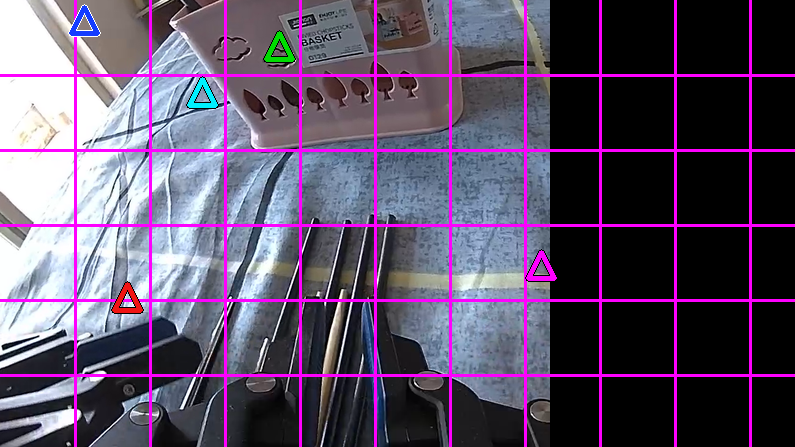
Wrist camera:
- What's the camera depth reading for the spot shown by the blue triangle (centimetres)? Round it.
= 116
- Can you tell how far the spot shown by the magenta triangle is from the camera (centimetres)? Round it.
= 12
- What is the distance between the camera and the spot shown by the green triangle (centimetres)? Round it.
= 19
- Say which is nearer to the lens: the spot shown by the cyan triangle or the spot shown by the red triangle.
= spot shown by the red triangle
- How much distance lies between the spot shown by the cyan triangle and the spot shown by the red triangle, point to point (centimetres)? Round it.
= 22
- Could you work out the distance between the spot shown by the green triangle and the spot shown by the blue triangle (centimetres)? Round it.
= 141
